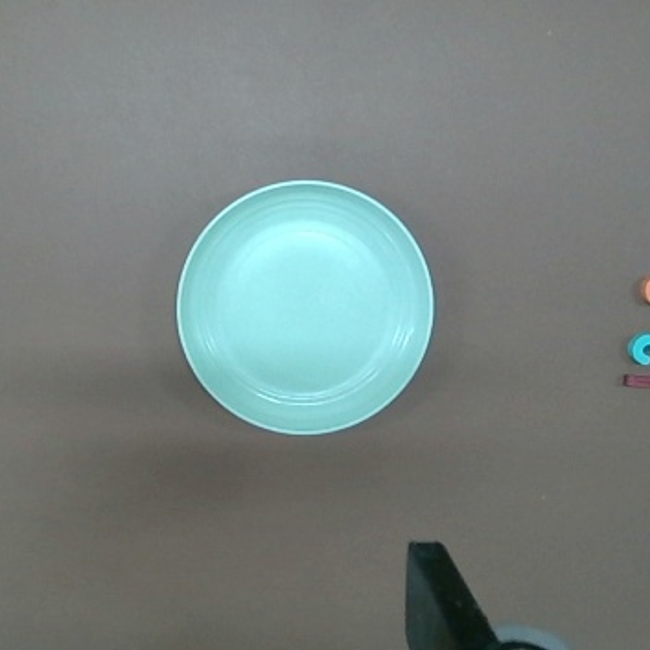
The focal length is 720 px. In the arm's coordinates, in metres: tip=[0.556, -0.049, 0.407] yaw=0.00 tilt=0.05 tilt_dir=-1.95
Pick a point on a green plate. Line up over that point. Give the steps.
Green plate: pixel (304, 302)
Going straight down, the gripper lands at: (240, 298)
Gap right in the image ≈ 0.051 m
Gap up in the image ≈ -0.004 m
Image right, in the arm's axes = (cos(yaw), sin(yaw)) = (cos(0.00), sin(0.00)) = (1.000, 0.000)
Image up, in the arm's axes = (-sin(yaw), cos(yaw)) = (0.000, 1.000)
Move = gap right * image right + gap up * image up = 0.051 * (1.000, 0.000) + (-0.004) * (0.000, 1.000) = (0.051, -0.004) m
Target = tip + move = (0.556, -0.049) + (0.051, -0.004) = (0.607, -0.053) m
Distance to move = sqrt(0.051^2 + (-0.004)^2) = 0.051 m
Lined up before moving (within 0.02 m)? 0.051 >= 0.02, so no
